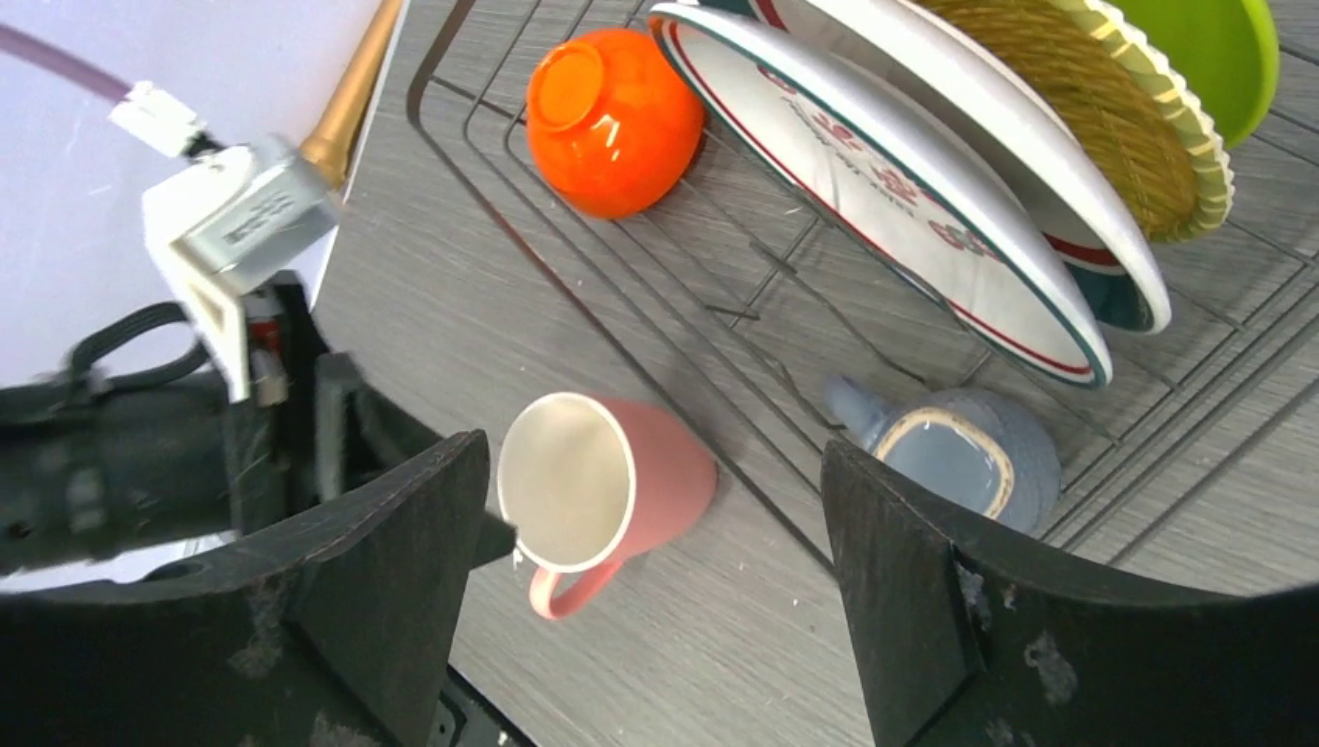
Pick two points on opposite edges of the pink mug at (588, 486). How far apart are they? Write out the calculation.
Actual size ≈ 8.8 cm
Opposite edges: (529, 405), (638, 553)
Apparent size = √((638 − 529)² + (553 − 405)²) = 184 px
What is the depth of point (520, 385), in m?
0.470
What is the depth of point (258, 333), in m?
0.221
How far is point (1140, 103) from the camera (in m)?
0.185
